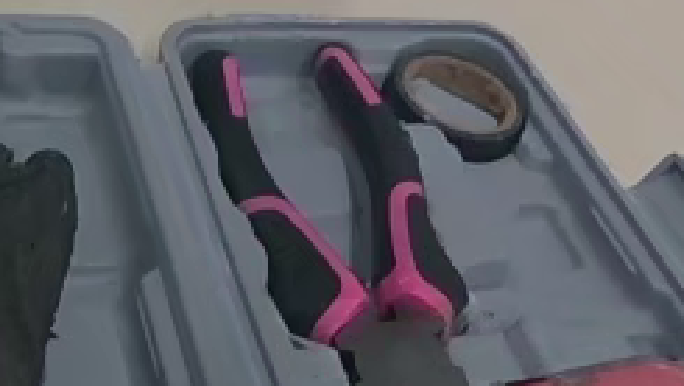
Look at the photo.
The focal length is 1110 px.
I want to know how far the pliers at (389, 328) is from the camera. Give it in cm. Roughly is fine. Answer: 26
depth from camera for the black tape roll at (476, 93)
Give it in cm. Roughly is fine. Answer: 36
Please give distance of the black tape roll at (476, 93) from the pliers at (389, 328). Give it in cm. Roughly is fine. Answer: 11
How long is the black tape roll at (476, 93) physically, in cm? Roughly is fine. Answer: 5
